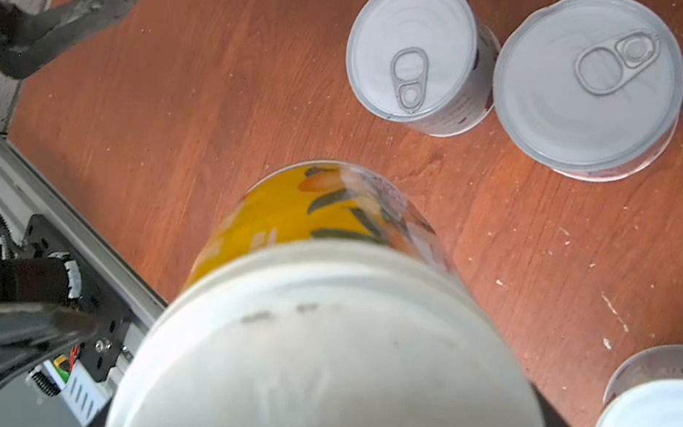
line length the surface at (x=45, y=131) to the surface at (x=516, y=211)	53.7 cm
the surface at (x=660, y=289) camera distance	25.7 cm
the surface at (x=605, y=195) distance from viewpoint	26.7 cm
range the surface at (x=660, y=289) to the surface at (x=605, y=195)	4.7 cm
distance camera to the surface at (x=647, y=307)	26.0 cm
